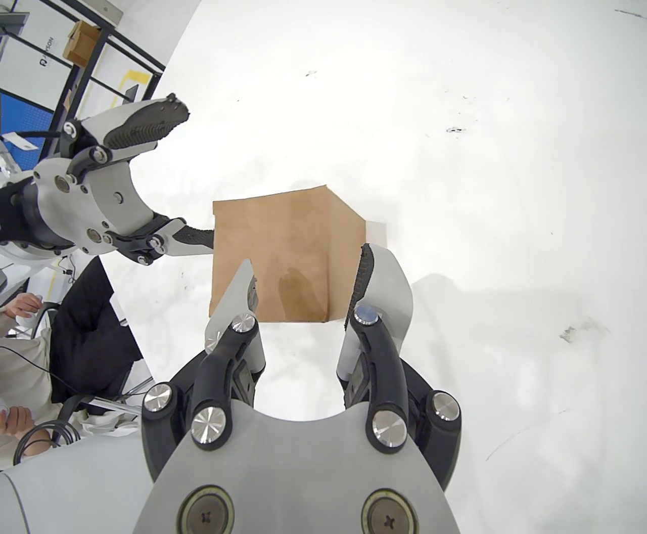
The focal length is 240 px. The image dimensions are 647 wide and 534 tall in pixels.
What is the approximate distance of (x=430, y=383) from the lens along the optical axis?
17.1cm

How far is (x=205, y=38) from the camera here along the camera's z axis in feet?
1.328

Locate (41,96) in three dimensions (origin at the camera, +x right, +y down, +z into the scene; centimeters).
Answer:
(-345.8, -225.2, 297.8)

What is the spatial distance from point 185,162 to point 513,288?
0.437 m

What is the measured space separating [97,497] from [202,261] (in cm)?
34.6

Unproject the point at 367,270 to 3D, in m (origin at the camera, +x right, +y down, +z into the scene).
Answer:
(0.023, 0.003, 0.089)

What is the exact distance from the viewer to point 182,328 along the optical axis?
1.114 ft

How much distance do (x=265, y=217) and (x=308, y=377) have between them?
157 millimetres

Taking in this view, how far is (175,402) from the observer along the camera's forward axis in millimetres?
70

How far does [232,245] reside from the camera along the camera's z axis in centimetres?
15.3

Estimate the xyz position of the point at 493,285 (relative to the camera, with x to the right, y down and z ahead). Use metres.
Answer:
(0.130, 0.016, 0.156)

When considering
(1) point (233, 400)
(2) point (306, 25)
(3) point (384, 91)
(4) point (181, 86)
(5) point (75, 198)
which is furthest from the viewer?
(4) point (181, 86)

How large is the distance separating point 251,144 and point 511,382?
0.342m

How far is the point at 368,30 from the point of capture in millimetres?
229

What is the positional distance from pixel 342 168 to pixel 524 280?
0.171 metres

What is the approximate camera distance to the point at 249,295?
104mm

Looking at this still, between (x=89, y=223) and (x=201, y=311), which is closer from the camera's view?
(x=89, y=223)

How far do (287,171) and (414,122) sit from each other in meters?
0.135

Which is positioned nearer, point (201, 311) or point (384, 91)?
point (384, 91)

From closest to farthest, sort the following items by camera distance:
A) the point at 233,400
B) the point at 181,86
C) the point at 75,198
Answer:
the point at 233,400 < the point at 75,198 < the point at 181,86

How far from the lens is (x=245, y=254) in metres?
0.148

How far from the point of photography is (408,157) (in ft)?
0.646

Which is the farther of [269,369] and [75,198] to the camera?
[269,369]
